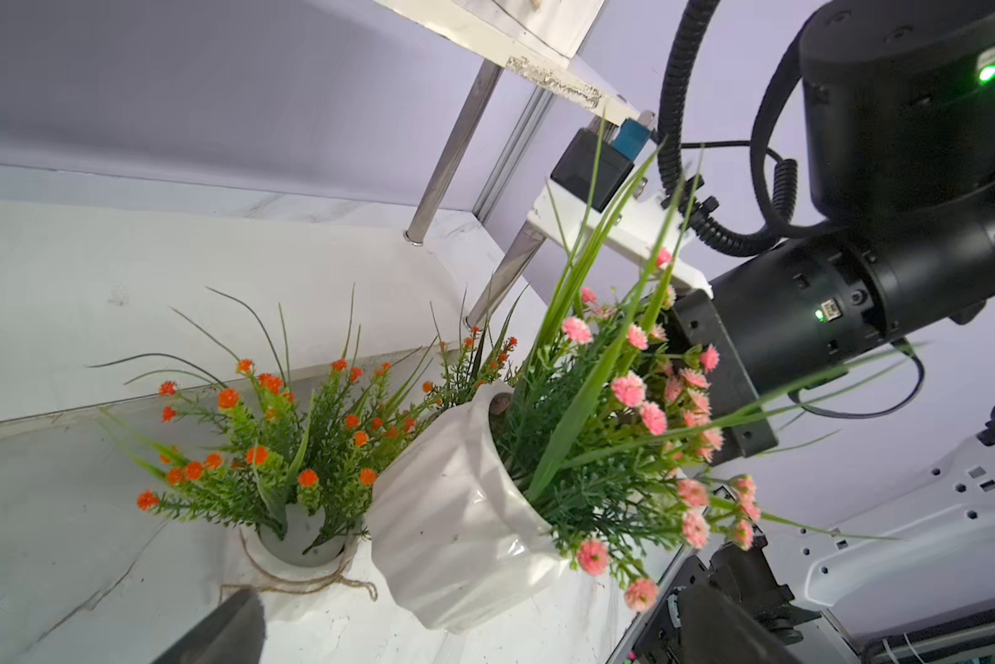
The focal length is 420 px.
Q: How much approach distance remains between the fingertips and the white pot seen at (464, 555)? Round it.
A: 6 cm or so.
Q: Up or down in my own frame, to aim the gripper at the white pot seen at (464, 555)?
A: Shift down.
